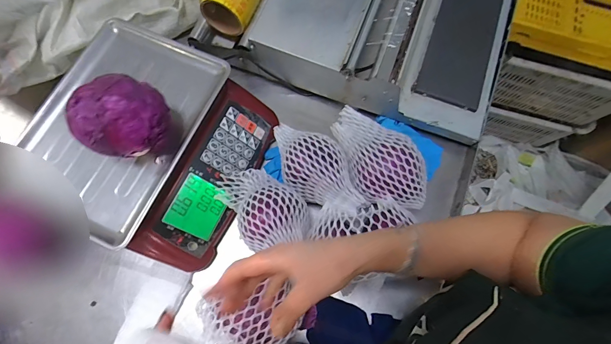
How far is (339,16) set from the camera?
562mm

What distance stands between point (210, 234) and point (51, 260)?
270mm

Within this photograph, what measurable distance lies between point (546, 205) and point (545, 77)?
2.201ft

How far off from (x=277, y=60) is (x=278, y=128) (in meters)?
0.13

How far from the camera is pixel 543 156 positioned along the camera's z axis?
4.615 ft

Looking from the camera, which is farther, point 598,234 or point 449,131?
point 449,131

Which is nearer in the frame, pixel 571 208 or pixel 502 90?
pixel 502 90

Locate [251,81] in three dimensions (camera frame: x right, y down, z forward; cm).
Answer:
(-11.5, -19.2, 67.2)

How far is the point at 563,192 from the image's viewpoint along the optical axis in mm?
1388

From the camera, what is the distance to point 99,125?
39.0cm

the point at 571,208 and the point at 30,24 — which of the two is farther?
the point at 571,208

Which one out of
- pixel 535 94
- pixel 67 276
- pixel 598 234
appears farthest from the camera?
pixel 535 94

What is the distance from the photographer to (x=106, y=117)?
0.39 metres

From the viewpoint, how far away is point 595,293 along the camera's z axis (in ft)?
0.72

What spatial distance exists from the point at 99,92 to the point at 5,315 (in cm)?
42.7

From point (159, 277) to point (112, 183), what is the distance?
0.17 m

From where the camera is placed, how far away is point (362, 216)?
1.599 feet

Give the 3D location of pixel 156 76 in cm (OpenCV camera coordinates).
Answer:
(-24.6, -15.9, 52.3)

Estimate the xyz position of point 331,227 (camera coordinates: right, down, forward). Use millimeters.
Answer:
(40, 83, 478)

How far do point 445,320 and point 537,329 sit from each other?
0.370 feet

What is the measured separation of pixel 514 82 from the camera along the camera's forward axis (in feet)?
3.44

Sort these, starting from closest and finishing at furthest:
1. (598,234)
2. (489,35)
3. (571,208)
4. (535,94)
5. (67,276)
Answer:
(598,234), (67,276), (489,35), (535,94), (571,208)

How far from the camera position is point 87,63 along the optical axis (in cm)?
52.6
